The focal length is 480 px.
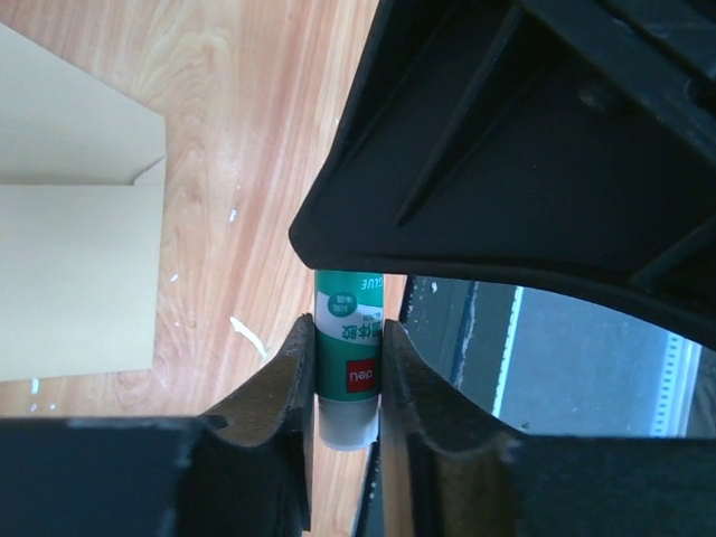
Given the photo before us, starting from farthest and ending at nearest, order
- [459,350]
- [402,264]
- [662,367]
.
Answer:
[662,367] > [459,350] > [402,264]

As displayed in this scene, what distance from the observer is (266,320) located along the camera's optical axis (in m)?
0.288

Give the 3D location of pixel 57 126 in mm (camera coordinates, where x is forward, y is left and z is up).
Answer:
(216, 135, 64)

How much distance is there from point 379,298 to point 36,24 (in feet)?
0.664

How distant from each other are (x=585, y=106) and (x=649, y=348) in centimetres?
63.2

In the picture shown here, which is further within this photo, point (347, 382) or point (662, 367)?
point (662, 367)

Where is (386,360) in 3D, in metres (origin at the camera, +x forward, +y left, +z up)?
(0.119, -0.007, -0.023)

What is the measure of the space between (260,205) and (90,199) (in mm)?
88

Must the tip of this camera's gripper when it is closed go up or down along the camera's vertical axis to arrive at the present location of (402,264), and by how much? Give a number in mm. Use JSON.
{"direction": "up", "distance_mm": 20}

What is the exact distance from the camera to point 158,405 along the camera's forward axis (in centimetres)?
25.4

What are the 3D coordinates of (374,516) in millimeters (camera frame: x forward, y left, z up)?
(351, -12, -181)

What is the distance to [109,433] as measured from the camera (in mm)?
33

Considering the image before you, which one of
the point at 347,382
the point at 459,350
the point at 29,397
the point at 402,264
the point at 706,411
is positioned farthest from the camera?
the point at 706,411

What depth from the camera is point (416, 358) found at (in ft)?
0.357

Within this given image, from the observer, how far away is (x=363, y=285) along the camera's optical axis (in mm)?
128

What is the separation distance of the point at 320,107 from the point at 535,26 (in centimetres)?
24.1

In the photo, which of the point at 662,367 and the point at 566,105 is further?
the point at 662,367

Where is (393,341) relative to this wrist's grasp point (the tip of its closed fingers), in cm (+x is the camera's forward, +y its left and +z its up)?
(-3.0, -1.0, 0.1)

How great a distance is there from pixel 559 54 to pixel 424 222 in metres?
0.038

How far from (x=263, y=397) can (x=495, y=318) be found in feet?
1.153

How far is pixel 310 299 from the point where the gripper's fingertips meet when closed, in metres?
0.158

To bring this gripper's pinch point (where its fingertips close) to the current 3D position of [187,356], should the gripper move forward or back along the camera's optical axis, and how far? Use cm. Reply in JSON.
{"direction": "forward", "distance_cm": 11.2}

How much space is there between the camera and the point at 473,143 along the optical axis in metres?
0.087

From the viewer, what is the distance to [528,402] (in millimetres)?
450

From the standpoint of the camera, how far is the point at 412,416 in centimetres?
7.8

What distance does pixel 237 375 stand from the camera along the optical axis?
27.9cm

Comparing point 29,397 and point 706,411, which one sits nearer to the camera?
point 29,397
